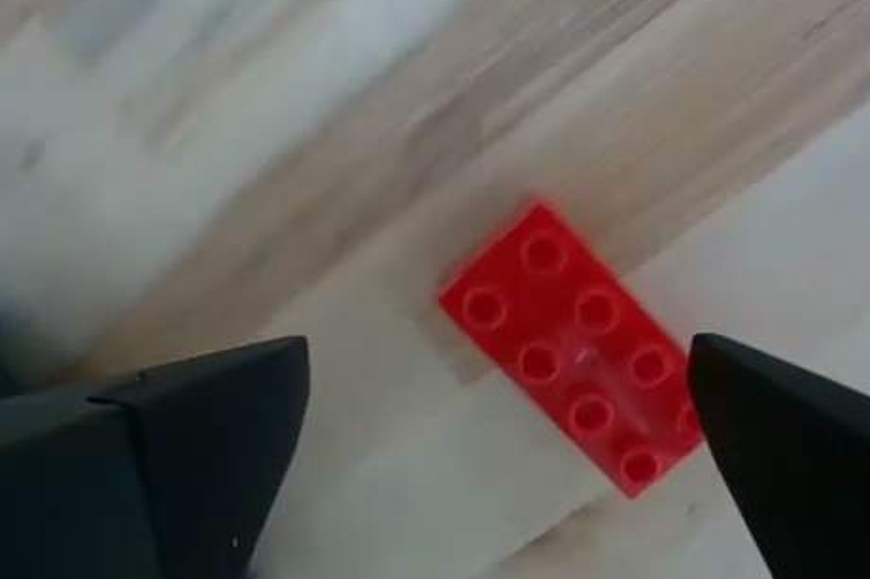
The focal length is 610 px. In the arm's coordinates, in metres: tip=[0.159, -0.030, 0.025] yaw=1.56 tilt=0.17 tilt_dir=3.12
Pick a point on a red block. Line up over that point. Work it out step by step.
Red block: pixel (538, 299)
Going straight down, the gripper lands at: (492, 326)
Gap right in the picture: about 0.010 m
Gap up in the picture: about 0.006 m
Picture right, in the arm's axes = (cos(yaw), sin(yaw)) = (cos(1.56), sin(1.56)) = (0.011, 1.000)
Picture up, in the arm's axes = (-sin(yaw), cos(yaw)) = (-1.000, 0.011)
Move = gap right * picture right + gap up * picture up = 0.010 * (0.011, 1.000) + 0.006 * (-1.000, 0.011) = (-0.006, 0.010) m
New position = tip + move = (0.159, -0.030) + (-0.006, 0.010) = (0.153, -0.020) m
Distance to move = sqrt((-0.006)^2 + 0.010^2) = 0.012 m
Lined up before moving (within 0.02 m)? 0.012 < 0.02, so yes
